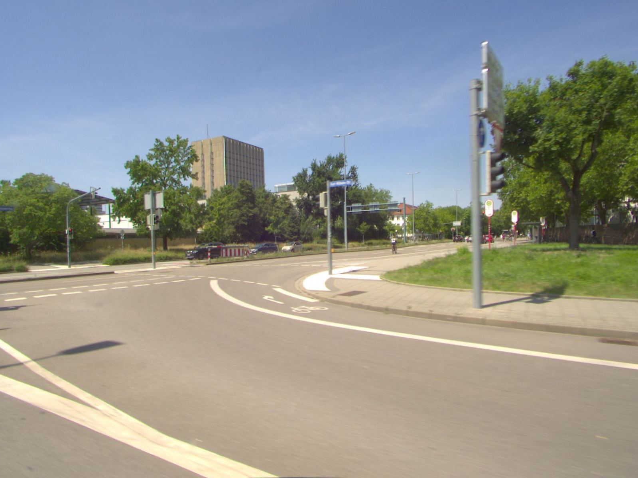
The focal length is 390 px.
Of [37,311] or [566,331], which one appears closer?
[566,331]

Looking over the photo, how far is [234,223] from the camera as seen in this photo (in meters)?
64.1

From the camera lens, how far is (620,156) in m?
36.5

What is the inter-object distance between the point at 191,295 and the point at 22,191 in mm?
31588

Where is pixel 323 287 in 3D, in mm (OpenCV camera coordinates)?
(136, 1482, 12458)

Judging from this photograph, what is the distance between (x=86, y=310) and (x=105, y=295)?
2.25 m

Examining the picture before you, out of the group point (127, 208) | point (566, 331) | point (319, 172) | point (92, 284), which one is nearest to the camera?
point (566, 331)

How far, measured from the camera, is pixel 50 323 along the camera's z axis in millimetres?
7247

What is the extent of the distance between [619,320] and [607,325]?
570 millimetres

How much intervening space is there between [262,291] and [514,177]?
199 ft

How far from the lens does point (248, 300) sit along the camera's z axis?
34.2 feet

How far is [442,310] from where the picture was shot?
27.3 ft

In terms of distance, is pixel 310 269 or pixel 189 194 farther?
pixel 189 194

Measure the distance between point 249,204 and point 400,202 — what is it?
25.3 m

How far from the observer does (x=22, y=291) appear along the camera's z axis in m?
11.7

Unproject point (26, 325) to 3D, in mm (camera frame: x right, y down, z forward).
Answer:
(-5493, 1554, 6978)

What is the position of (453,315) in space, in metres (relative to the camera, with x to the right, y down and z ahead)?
(2.64, 1.46, 7.92)

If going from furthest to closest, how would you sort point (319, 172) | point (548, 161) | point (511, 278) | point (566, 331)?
point (319, 172), point (548, 161), point (511, 278), point (566, 331)

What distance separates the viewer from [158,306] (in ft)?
29.8

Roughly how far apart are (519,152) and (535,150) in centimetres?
121

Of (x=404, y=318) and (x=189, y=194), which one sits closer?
(x=404, y=318)

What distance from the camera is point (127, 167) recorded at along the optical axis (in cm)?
5003

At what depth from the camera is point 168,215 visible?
45484mm
